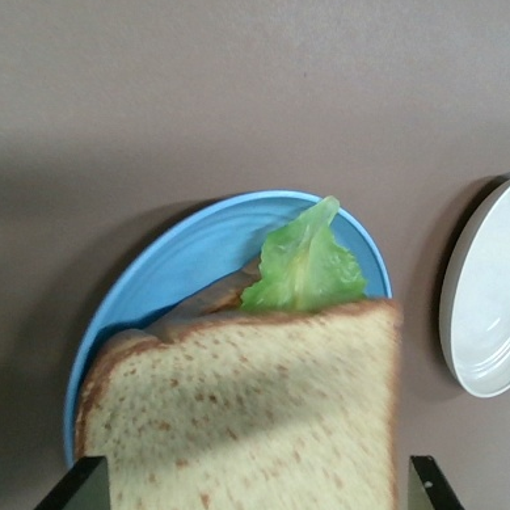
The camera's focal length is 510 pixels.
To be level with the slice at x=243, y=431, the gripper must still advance 4.8 cm.
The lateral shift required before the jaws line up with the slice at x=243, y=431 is 1.1 cm to the left.
